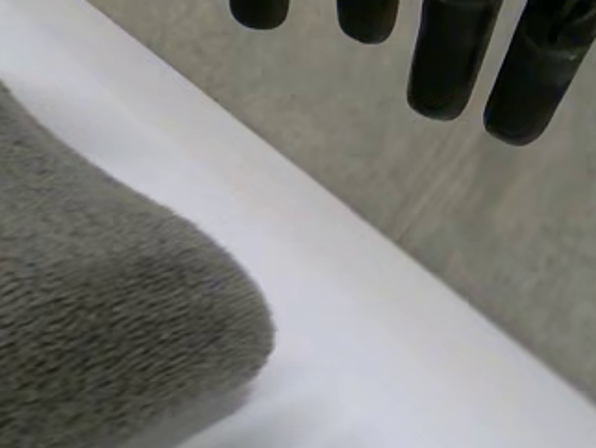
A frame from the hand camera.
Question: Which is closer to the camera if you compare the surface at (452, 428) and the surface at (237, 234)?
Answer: the surface at (452, 428)

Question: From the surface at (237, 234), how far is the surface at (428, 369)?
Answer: 156 millimetres

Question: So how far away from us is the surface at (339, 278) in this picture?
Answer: 527 millimetres

